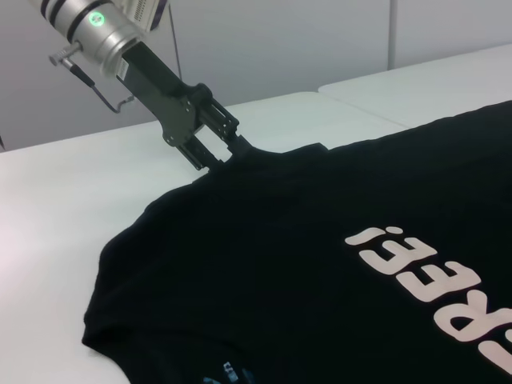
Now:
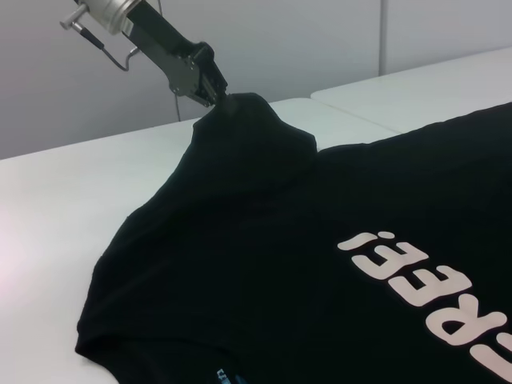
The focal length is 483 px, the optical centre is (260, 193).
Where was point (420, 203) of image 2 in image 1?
[428, 198]
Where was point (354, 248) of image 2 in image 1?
[362, 243]
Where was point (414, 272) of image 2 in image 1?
[422, 267]
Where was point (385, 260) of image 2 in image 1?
[393, 255]
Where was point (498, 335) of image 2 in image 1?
[507, 332]
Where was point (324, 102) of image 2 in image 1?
[331, 96]
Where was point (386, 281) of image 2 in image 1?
[394, 276]
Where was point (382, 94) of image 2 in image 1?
[390, 89]
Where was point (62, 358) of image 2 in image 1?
[68, 349]
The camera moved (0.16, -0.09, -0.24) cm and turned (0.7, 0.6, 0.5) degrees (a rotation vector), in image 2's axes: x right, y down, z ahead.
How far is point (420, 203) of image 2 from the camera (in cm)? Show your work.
Same point in image 1: (428, 198)
Lens distortion: small
With the camera's turn undone = (428, 198) rotated by (-0.7, -0.6, -0.5) degrees = (422, 202)
Shift in x = 422 - 420 = 2 px, too small to triangulate
Depth ≈ 45.5 cm
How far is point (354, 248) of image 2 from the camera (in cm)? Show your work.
Same point in image 1: (362, 243)
Lens distortion: small
With the camera's turn undone = (362, 243) rotated by (-0.7, -0.6, -0.5) degrees = (357, 248)
Shift in x = 357 - 354 = 3 px, too small to triangulate
Depth ≈ 39.7 cm
